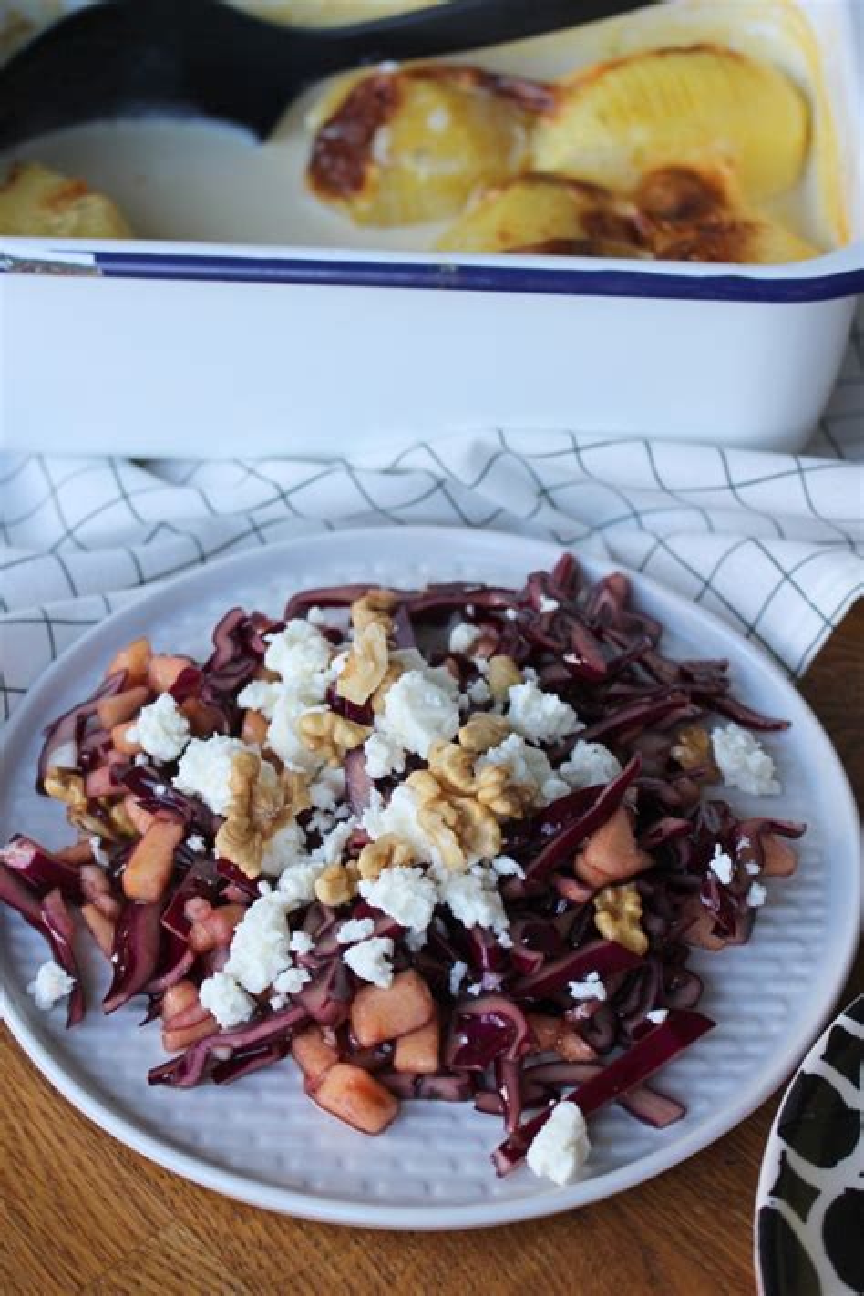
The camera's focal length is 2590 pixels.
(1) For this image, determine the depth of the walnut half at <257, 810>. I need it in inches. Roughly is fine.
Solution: Somewhere near 26 in.
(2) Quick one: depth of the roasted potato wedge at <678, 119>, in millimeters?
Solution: 851 mm from the camera.
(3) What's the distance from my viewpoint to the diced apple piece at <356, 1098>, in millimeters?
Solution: About 617 mm.
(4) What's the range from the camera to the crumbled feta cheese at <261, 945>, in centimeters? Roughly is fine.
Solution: I'd say 63 cm.
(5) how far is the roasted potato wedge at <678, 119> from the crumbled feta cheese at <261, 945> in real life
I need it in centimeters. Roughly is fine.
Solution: That's roughly 35 cm.
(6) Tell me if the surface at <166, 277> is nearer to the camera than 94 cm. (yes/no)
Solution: yes
